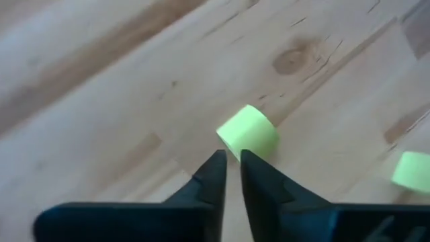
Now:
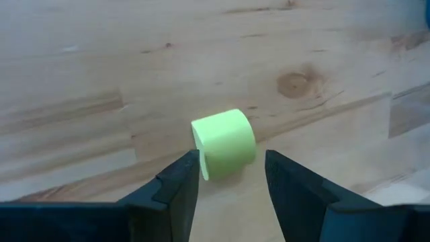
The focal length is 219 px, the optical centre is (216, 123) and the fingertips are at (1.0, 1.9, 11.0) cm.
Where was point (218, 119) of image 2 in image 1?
[235, 122]
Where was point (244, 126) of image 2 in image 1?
[259, 118]
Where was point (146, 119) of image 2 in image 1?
[181, 145]
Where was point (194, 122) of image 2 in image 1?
[218, 130]
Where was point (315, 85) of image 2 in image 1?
[310, 51]
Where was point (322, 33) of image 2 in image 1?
[294, 6]
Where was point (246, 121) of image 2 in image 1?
[259, 113]
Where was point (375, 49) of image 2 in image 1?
out of view
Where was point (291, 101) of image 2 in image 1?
[294, 75]
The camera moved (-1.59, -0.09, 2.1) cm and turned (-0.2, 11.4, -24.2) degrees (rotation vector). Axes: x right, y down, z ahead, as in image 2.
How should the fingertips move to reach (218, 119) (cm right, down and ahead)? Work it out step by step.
In image 1: (235, 122)
Lens distortion: small
Without the rotation = (235, 122) rotated by (0.2, -11.4, 24.2) degrees = (191, 120)
Shift in x = 191 - 218 = -27 px
Pixels from centre = 191 - 216 = -25 px
Depth = (focal length * move right - pixels from centre * move ahead) / shift = (219 * (-1.59) - (-25) * 2.1) / (-27) = (-348.21 - (-52.5)) / (-27) = -295.71 / (-27) = 11.0 cm
Right of the camera = (x - centre x) * depth / focal length = (218 - 216) * 11.0 / 219 = 0.1 cm
Down from the camera = (y - centre y) * depth / focal length = (119 - 123) * 11.0 / 219 = -0.2 cm
From the fingertips = (right, down, depth) - fingertips = (0.1, -0.2, 11.0) - (1.0, 1.9, 11.0) = (-0.9, -2.1, 0.0) cm
Would the fingertips close on that exact spot? no
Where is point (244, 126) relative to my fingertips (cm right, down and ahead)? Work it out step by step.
In image 1: (259, 118)
Lens distortion: small
Without the rotation = (259, 118) rotated by (0.2, -11.4, 24.2) degrees = (215, 126)
Shift in x = 215 - 244 = -29 px
Pixels from centre = 215 - 216 = -1 px
Depth = (focal length * move right - pixels from centre * move ahead) / shift = (219 * (-1.59) - (-1) * 2.1) / (-29) = (-348.21 - (-2.1)) / (-29) = -346.11 / (-29) = 11.9 cm
Right of the camera = (x - centre x) * depth / focal length = (244 - 216) * 11.9 / 219 = 1.5 cm
Down from the camera = (y - centre y) * depth / focal length = (126 - 123) * 11.9 / 219 = 0.2 cm
From the fingertips = (right, down, depth) - fingertips = (1.5, 0.2, 11.9) - (1.0, 1.9, 11.0) = (0.5, -1.7, 0.9) cm
Would the fingertips close on that exact spot? maybe
